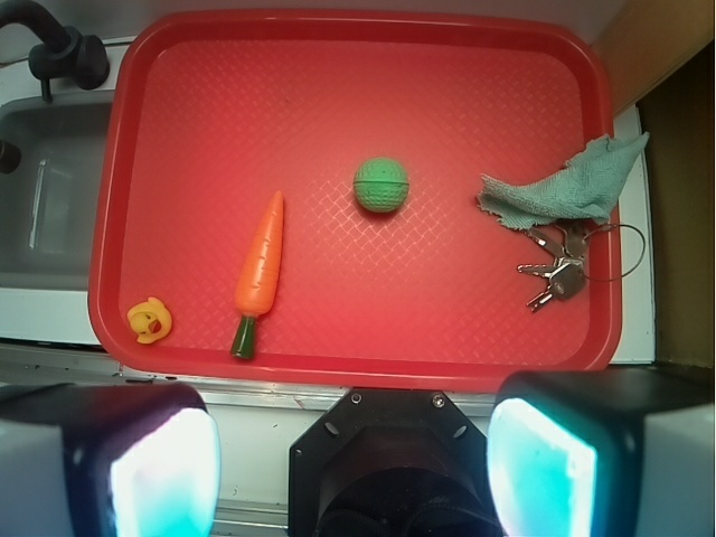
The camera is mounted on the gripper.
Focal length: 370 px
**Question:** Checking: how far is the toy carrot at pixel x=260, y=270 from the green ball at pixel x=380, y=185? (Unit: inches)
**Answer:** 4.4in

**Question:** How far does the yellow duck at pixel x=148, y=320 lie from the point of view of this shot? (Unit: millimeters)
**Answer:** 285mm

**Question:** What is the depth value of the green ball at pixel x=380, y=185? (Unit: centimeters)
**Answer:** 27.6cm

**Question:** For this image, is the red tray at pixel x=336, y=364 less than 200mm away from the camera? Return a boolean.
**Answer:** false

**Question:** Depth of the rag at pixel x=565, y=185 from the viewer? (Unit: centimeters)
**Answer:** 27.7cm

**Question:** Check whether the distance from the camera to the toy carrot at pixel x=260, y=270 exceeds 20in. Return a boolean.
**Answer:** false

